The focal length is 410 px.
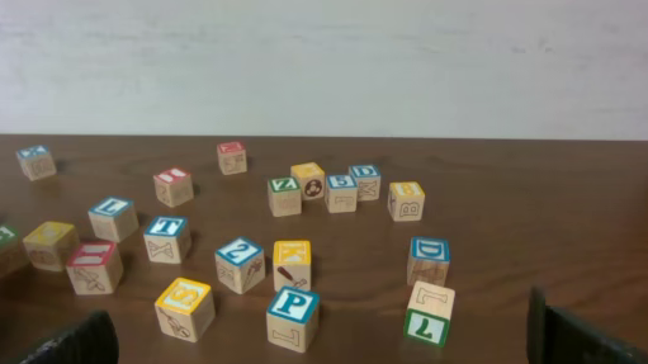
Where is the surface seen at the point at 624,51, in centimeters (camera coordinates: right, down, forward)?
(43.0, -18.6, 59.7)

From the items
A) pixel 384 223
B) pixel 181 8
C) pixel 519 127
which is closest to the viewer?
pixel 384 223

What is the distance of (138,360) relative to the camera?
279mm

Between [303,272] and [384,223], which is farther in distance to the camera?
[384,223]

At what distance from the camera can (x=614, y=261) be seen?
0.39 m

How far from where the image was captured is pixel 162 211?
44.1 centimetres

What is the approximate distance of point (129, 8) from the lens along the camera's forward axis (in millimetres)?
538

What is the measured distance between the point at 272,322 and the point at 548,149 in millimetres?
523

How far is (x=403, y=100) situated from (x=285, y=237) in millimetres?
312

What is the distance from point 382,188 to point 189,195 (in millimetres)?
225

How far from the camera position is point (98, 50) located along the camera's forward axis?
22.06 inches

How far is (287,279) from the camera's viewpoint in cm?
33.3

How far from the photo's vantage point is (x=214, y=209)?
0.45 meters

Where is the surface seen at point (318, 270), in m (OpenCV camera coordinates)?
(-0.005, 0.080, 0.366)

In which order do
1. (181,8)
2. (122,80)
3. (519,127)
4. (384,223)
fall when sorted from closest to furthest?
1. (384,223)
2. (181,8)
3. (122,80)
4. (519,127)

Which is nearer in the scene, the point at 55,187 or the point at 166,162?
the point at 55,187

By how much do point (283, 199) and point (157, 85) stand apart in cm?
29.4

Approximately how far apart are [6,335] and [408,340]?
0.972 feet

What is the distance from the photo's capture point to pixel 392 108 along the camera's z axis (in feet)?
2.03

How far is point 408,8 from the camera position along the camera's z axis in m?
0.56

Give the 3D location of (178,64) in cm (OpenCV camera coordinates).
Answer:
(-20.3, -16.3, 57.4)

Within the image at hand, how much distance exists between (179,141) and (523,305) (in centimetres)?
48.7

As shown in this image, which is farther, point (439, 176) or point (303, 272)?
point (439, 176)
